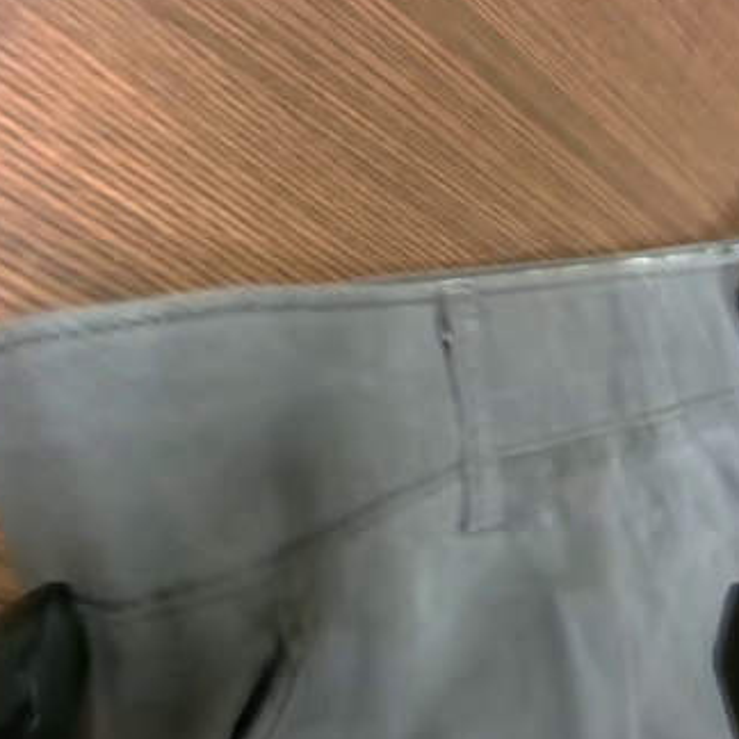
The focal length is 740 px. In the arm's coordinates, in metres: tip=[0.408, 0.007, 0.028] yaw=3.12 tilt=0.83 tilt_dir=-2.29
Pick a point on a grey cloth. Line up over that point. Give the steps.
Grey cloth: pixel (402, 502)
Going straight down, the gripper lands at: (279, 584)
Offset right in the picture ≈ 0.024 m
Offset up in the picture ≈ 0.014 m
Picture right, in the arm's axes = (cos(yaw), sin(yaw)) = (cos(3.12), sin(3.12)) = (-1.000, 0.022)
Picture up, in the arm's axes = (-sin(yaw), cos(yaw)) = (-0.022, -1.000)
Move = offset right × picture right + offset up × picture up = 0.024 × (-1.000, 0.022) + 0.014 × (-0.022, -1.000) = (-0.024, -0.013) m
Goal = tip + move = (0.408, 0.007) + (-0.024, -0.013) = (0.384, -0.006) m
Distance to move = √((-0.024)² + (-0.013)²) = 0.027 m
Already lined up (within 0.02 m)? 0.027 ≥ 0.02, so no
